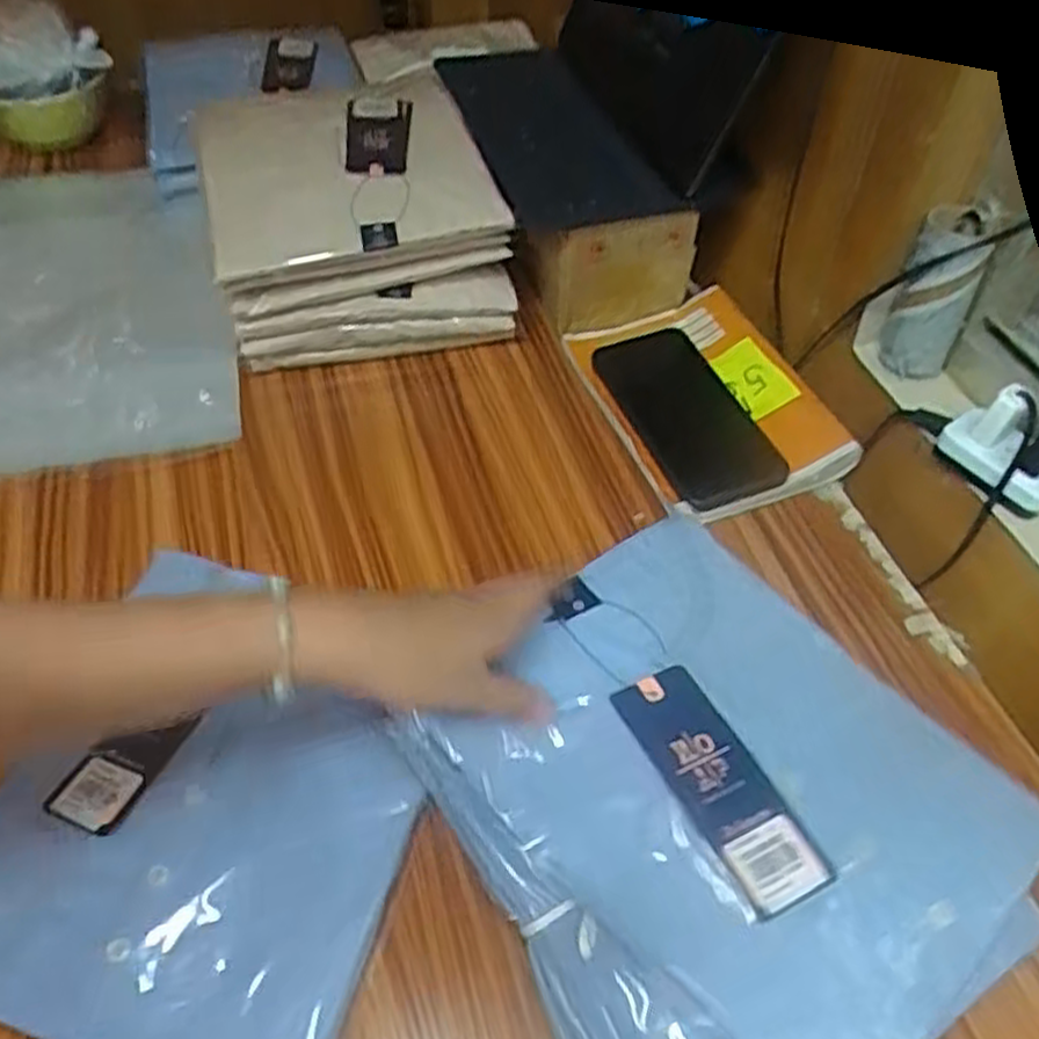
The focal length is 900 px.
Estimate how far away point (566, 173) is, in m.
0.695
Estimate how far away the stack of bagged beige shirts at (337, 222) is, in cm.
72.2
